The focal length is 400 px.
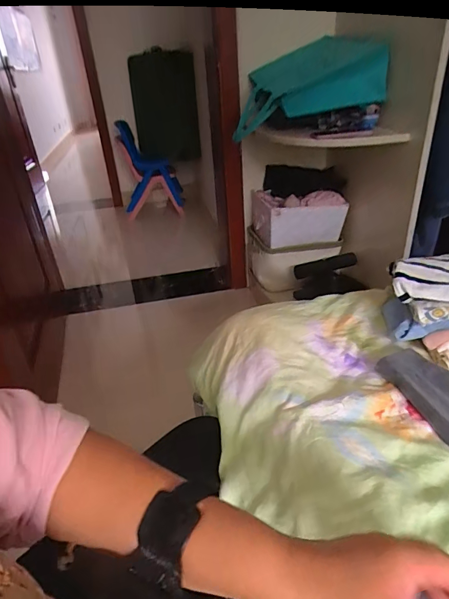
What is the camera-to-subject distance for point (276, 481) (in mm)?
454

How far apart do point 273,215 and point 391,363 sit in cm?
89.4

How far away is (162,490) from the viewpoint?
28.9 cm

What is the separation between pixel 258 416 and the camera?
524 mm

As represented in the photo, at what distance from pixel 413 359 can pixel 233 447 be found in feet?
0.930

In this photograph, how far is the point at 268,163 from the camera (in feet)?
4.805

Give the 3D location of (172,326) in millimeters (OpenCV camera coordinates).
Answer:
(-242, 125, 1842)

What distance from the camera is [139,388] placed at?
6.594 ft

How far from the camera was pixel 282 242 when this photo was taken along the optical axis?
1.428 m

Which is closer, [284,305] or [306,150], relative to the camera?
[284,305]

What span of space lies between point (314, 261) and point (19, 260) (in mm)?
1147

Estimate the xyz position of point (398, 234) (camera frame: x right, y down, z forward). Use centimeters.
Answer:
(62.2, -23.3, 141.8)

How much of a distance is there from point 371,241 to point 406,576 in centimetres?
132.4

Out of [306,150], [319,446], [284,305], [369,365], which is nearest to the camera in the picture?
[319,446]

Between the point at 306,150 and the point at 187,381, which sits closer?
the point at 306,150

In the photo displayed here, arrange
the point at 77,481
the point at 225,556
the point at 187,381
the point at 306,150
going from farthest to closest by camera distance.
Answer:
the point at 187,381, the point at 306,150, the point at 77,481, the point at 225,556

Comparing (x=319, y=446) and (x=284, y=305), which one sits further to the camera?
(x=284, y=305)

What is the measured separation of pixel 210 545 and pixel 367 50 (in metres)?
1.183

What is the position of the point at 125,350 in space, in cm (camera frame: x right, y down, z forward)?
(-48.0, 24.6, 192.3)

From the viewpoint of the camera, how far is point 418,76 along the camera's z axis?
105.3 centimetres

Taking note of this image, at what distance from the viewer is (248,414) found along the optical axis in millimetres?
530

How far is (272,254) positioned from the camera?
1.425 metres

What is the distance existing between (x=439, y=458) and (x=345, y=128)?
40.70 inches
